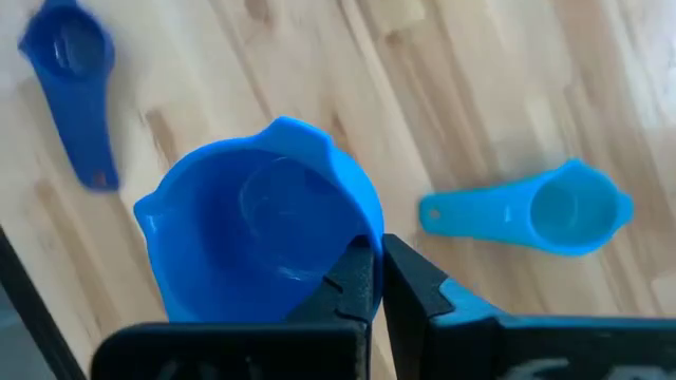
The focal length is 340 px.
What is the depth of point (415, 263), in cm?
8.3
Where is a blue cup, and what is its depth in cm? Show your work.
Position in the image: (557, 212)
Edges: (459, 236), (626, 194)
Size in pixels = √((626 − 459)² + (236 − 194)²) = 172 px
Actual size ≈ 11.3 cm
Depth = focal length × actual size / size in pixels = 340 × 11.3 / 172 = 22.3 cm
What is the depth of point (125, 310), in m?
0.271
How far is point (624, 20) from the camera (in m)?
0.252
